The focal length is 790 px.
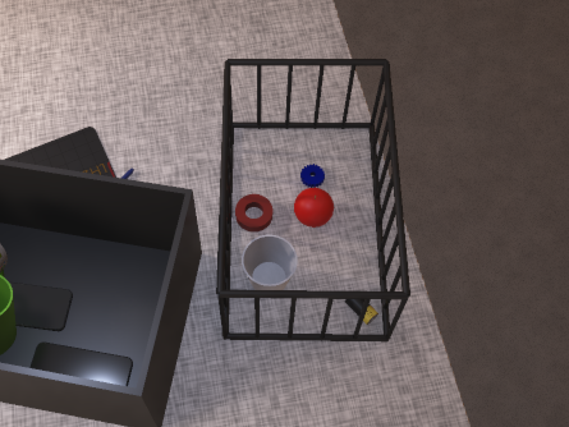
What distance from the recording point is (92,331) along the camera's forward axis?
1.252 meters

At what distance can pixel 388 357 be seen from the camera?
1.256 meters

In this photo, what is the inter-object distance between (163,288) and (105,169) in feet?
1.338

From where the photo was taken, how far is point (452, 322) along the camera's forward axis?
2.238 meters

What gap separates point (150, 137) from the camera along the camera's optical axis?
4.680 ft

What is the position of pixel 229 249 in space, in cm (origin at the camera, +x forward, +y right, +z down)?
(131.8, -9.2, 6.1)

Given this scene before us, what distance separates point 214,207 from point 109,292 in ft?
0.755

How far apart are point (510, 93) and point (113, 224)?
171.9cm

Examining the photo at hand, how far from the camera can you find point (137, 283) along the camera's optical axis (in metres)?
1.292

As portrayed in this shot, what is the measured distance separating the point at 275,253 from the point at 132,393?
1.263ft

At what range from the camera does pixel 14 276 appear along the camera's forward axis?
1290 millimetres

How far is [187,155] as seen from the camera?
4.631 ft

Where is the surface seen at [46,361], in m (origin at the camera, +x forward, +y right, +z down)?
(1.220, -0.370, 0.230)

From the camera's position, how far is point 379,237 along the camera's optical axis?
4.384 ft

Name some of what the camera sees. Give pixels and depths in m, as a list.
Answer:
- cup [269,262]: 1.318 m
- gear [312,179]: 1.382 m
